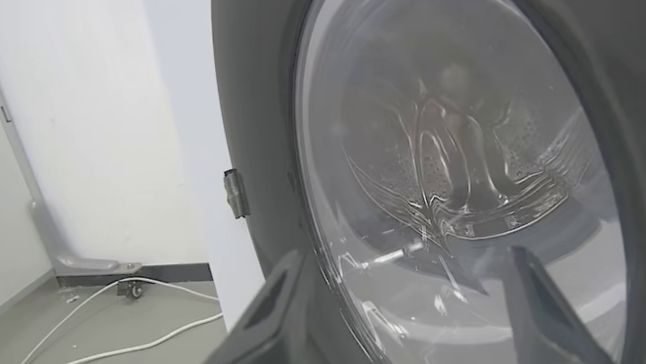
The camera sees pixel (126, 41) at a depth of 1123 millimeters.
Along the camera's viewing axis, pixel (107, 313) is 1231 millimeters out.
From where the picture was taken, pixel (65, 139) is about 1242 millimeters away.
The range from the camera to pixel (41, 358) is 1097 millimeters.
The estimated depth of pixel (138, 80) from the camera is 1148 millimeters.
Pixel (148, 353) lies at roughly 1053 millimeters from the camera.
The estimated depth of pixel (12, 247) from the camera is 1241 millimeters.
